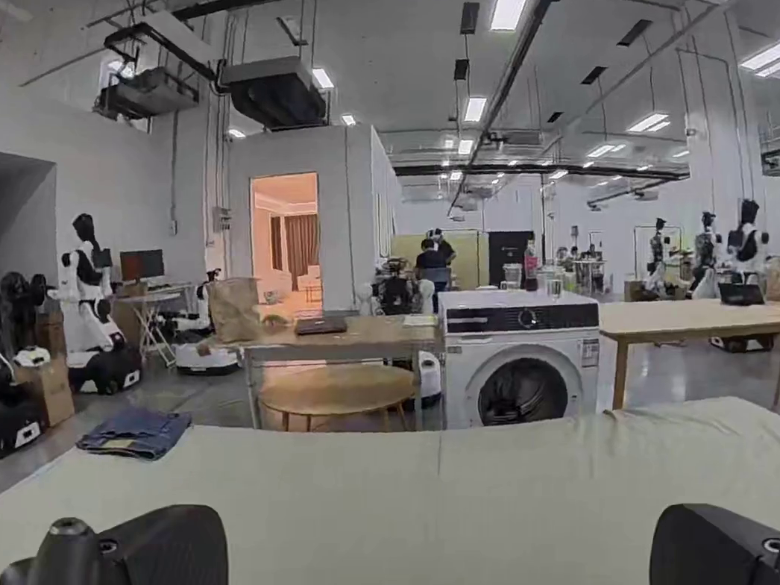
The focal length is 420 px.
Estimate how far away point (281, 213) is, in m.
6.633
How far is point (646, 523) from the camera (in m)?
0.607
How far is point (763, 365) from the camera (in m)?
3.033
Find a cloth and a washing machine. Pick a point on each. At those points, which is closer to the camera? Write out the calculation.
Cloth: pixel (146, 434), depth: about 90.3 cm
Washing machine: pixel (524, 351), depth: about 149.1 cm
Depths: 90.3 < 149.1
Closer to the camera: cloth
